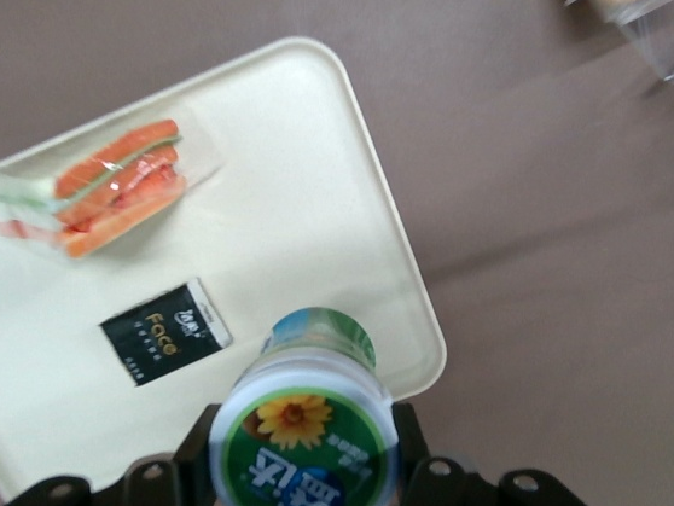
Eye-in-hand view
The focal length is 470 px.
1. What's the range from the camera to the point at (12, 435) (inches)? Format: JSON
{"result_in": 14.7}
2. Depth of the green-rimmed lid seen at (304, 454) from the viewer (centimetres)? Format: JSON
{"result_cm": 12.6}
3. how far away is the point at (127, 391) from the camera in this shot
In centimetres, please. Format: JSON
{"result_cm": 36.5}
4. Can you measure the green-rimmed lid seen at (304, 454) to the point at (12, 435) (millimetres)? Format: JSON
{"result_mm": 368}
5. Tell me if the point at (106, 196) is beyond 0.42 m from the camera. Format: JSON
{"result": false}
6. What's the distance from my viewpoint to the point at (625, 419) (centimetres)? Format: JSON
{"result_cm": 36.1}
